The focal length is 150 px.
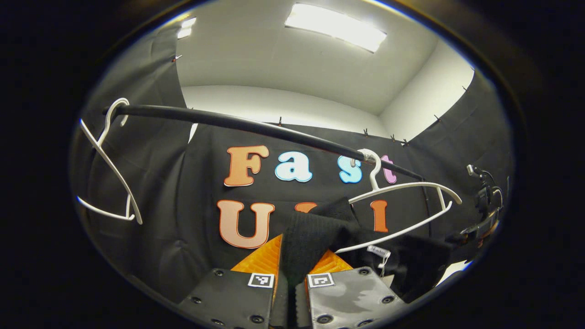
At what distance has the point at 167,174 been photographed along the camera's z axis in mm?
651

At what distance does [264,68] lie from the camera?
1519 mm

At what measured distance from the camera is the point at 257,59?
1.368 m

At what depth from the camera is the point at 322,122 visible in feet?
5.397

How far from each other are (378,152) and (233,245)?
50.50 inches

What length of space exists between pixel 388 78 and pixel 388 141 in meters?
1.304

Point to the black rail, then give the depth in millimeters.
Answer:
(237, 124), 166 millimeters

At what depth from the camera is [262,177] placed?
2.869 feet

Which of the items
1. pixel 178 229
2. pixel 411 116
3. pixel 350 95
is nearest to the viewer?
pixel 178 229

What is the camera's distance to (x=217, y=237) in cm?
68.3

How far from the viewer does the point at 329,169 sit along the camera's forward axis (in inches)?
37.08

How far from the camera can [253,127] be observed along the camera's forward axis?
0.573ft

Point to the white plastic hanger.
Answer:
(402, 214)

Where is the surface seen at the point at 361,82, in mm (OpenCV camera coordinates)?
(1000, -1362, 1592)

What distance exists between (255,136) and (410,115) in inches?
82.52

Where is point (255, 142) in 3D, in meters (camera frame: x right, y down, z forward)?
(-0.256, -0.188, 0.995)

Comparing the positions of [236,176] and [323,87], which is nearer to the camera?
[236,176]

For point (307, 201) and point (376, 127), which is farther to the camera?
point (376, 127)

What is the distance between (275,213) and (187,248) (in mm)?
630
